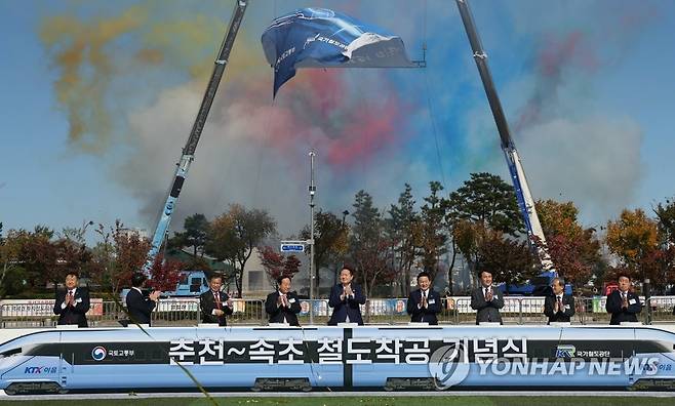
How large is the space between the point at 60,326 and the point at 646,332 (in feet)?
27.8

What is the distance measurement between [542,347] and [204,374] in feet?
15.8

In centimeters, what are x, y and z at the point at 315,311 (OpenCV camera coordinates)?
(-86, 423, 3059)

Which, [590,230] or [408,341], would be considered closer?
[408,341]

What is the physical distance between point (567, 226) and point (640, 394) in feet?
227

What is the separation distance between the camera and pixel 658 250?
162 ft

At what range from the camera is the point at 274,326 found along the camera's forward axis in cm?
1137

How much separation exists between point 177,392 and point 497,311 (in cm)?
518

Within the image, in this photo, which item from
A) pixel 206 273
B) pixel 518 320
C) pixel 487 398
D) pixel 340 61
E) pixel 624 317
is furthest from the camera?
pixel 206 273

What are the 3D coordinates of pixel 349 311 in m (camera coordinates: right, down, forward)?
(0.18, 1.69, 12.23)

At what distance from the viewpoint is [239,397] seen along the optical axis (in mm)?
10633

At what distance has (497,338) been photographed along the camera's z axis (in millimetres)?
11133

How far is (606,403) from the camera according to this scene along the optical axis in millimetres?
10016

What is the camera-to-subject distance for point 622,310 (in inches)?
489

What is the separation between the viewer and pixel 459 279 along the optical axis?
77938mm

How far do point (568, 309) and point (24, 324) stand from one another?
73.0 feet

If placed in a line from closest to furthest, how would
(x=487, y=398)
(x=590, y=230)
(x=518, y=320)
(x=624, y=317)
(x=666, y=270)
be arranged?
1. (x=487, y=398)
2. (x=624, y=317)
3. (x=518, y=320)
4. (x=666, y=270)
5. (x=590, y=230)

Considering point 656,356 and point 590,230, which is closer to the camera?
point 656,356

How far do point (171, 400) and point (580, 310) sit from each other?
21.4 meters

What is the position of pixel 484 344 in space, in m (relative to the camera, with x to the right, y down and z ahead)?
(2.09, 2.02, 11.12)

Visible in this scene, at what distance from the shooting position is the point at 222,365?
11188 millimetres

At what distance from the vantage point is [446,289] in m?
71.4

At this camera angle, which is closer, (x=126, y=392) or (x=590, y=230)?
(x=126, y=392)
